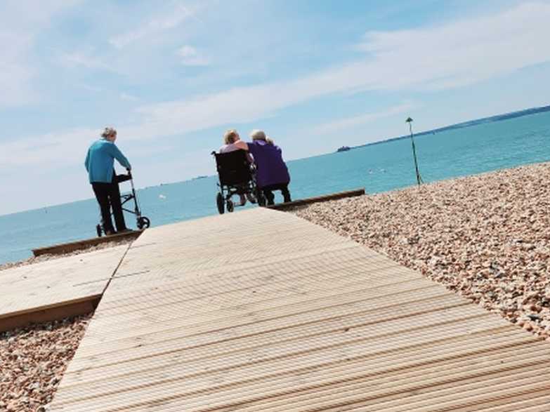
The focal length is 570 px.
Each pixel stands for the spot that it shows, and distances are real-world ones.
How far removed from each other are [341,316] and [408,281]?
24.0 inches

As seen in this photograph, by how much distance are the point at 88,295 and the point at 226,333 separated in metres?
1.90

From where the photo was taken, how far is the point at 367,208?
860 cm

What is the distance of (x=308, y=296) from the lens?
325cm

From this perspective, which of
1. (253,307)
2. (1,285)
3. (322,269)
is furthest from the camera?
(1,285)

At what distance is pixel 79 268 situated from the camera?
19.0 ft

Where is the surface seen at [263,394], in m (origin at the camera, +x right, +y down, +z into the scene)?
(-0.04, 0.69, 2.08)

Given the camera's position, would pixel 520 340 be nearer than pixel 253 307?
Yes

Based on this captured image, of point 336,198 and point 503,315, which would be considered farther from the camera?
point 336,198

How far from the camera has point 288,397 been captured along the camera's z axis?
2045 mm

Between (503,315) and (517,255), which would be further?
(517,255)

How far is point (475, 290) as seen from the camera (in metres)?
3.57

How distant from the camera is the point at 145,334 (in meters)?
2.99

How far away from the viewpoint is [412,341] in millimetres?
2390

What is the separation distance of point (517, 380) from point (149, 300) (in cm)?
237

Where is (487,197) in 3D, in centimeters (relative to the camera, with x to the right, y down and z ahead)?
(285, -11, 782)

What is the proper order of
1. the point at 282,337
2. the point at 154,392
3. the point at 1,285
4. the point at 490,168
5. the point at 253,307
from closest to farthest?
1. the point at 154,392
2. the point at 282,337
3. the point at 253,307
4. the point at 1,285
5. the point at 490,168

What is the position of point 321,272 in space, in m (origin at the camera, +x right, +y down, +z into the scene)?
(0.30, 0.44, 3.74)

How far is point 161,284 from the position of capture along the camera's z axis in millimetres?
4107

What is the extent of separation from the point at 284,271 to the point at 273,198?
7.36 meters

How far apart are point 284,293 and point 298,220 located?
3188mm

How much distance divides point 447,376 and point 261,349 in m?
0.82

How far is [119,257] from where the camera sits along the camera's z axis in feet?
19.8
